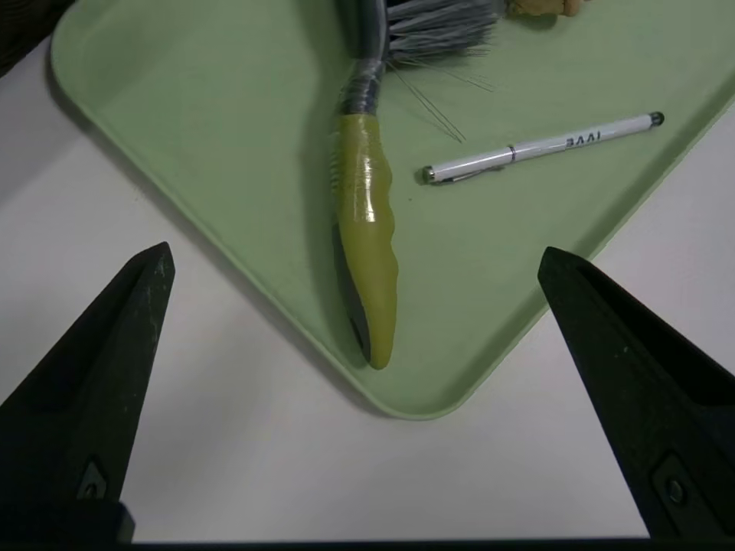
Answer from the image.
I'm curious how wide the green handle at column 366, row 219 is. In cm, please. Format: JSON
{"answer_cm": 2.3}
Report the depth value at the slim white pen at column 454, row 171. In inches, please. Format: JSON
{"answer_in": 9.8}
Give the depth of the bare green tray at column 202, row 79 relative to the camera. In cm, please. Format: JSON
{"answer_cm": 24.8}
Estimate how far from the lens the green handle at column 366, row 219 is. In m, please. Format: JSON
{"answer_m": 0.222}
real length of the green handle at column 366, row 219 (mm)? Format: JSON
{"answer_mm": 115}
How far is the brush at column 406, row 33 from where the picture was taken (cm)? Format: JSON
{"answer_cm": 23.5}
